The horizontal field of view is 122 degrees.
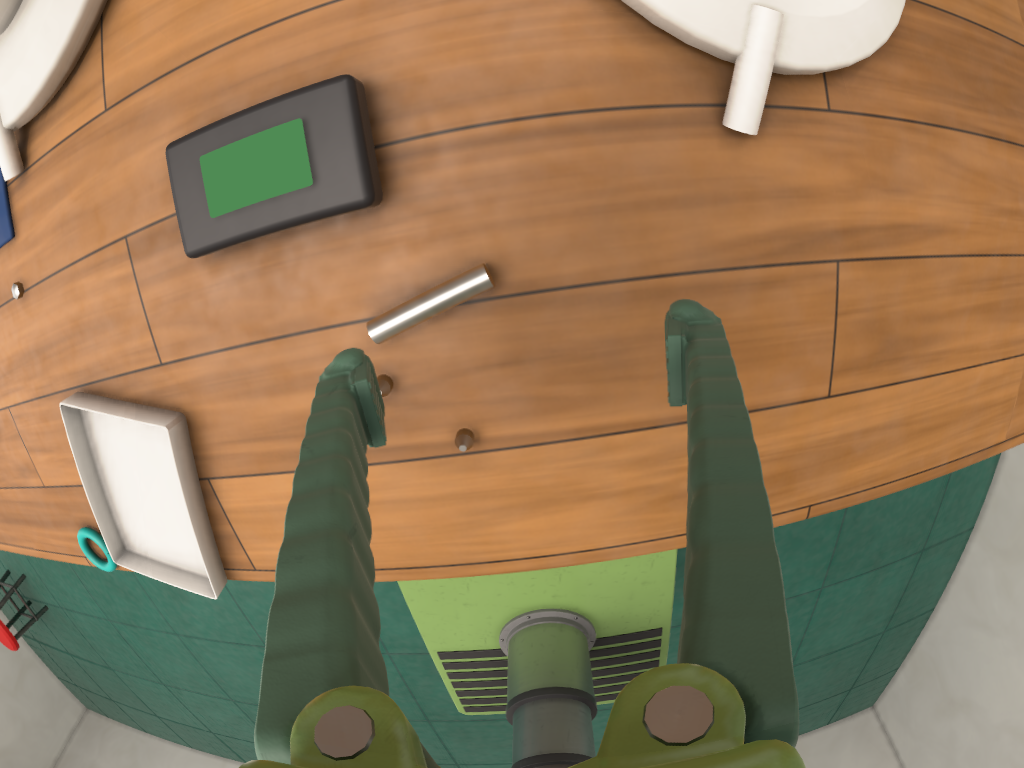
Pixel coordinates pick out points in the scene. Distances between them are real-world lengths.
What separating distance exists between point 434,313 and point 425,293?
0.016m

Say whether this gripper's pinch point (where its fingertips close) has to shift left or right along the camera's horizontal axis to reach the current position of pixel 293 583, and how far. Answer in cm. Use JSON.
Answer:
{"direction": "left", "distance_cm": 5.0}

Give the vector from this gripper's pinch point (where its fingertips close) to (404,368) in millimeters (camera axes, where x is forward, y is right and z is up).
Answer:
(148, -91, 1)

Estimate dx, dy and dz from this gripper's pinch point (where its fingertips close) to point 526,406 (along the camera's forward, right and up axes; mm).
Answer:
(160, 8, -30)

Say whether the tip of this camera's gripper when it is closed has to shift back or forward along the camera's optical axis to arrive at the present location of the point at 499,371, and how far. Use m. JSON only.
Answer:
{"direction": "forward", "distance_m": 0.149}

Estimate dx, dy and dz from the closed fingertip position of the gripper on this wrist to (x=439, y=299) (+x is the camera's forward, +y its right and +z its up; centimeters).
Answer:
(10.7, -5.6, 5.0)

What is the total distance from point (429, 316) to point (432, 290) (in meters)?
0.019

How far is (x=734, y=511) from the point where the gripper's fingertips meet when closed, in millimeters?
156

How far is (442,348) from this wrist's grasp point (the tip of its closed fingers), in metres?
0.154

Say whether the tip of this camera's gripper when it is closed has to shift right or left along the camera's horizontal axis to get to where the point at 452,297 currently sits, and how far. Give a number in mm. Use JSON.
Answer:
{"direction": "left", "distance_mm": 47}

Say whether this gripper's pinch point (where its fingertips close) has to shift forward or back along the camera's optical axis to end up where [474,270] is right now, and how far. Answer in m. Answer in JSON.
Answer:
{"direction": "forward", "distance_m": 0.103}

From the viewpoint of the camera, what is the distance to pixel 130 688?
7.090 feet

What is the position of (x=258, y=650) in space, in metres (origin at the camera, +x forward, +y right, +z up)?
(1.748, -1.157, -1.217)

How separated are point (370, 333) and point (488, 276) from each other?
0.099m

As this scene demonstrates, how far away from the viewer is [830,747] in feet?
6.600

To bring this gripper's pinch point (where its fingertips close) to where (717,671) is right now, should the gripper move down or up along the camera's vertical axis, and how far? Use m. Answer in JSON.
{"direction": "down", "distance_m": 0.053}

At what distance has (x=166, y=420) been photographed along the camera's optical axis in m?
0.379

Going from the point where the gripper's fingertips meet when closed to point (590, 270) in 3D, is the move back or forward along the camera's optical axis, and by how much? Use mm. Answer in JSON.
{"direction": "forward", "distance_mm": 117}

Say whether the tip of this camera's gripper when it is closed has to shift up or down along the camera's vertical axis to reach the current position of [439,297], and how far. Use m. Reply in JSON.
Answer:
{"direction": "up", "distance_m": 0.051}

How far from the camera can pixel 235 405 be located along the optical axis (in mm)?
397
